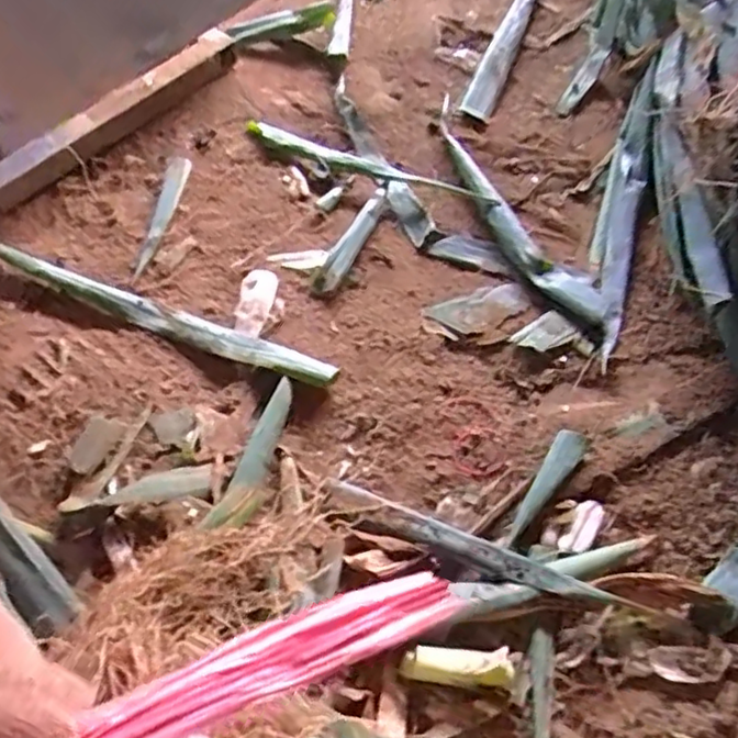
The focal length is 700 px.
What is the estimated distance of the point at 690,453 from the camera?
0.48 m

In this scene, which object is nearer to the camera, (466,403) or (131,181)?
(466,403)

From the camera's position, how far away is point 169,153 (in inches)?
25.05

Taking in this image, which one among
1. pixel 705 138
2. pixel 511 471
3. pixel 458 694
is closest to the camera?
pixel 458 694

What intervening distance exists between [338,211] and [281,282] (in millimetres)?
92

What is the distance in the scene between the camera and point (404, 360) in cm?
53.1

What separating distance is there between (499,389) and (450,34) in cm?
41.1

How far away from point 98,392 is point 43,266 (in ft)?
0.41

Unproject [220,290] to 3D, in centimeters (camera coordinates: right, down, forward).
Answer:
(-12.0, -6.3, 56.4)

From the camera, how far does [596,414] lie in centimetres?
50.1

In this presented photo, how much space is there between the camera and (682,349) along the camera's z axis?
1.757 feet

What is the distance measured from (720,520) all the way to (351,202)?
0.38 m

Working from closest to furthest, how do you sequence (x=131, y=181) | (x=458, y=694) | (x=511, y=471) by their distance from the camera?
(x=458, y=694) → (x=511, y=471) → (x=131, y=181)

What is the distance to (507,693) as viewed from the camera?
0.40m

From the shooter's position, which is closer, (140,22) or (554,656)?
(554,656)

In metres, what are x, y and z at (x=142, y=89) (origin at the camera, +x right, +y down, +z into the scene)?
(-0.209, -0.258, 0.644)

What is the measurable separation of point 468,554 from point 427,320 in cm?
19.5

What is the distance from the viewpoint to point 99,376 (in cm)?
51.2

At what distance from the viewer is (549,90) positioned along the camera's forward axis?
71.6cm

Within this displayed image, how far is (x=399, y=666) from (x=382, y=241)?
34.3cm

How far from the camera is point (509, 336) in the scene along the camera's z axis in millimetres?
541

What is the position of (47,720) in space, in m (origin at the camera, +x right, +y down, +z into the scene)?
(-0.049, 0.054, 0.107)

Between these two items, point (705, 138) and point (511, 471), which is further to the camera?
point (705, 138)
